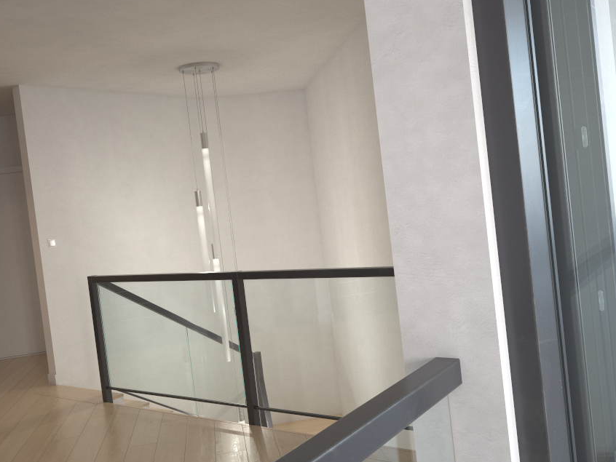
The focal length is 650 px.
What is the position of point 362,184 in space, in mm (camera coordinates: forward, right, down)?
(5458, 465, -395)

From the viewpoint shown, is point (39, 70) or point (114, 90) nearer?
point (39, 70)

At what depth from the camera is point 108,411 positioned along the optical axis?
4862 mm

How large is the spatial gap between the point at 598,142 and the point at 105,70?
504 cm

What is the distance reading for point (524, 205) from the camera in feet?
3.85

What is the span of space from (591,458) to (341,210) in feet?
17.0

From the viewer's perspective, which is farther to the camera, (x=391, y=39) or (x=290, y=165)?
(x=290, y=165)

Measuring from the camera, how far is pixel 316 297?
12.5 feet

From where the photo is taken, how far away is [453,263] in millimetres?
1221

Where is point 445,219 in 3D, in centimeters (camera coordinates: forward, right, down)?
(122, 26, -2)

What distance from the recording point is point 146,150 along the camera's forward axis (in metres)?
6.80

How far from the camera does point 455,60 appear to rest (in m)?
1.17

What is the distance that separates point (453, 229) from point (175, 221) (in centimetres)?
611

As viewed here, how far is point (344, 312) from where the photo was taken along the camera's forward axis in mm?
3717

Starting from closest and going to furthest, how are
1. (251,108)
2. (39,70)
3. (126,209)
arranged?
(39,70), (126,209), (251,108)

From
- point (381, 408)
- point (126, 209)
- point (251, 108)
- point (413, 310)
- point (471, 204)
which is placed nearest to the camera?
point (381, 408)

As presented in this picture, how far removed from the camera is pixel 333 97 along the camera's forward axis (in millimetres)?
6148

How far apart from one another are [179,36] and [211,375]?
7.99ft

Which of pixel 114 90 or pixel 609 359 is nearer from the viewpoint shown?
pixel 609 359

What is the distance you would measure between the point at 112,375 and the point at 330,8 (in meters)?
3.21

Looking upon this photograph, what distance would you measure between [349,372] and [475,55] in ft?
9.20

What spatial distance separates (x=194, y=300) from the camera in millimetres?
4430

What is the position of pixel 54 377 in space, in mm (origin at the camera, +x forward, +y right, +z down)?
(5819, -2269, 1318)
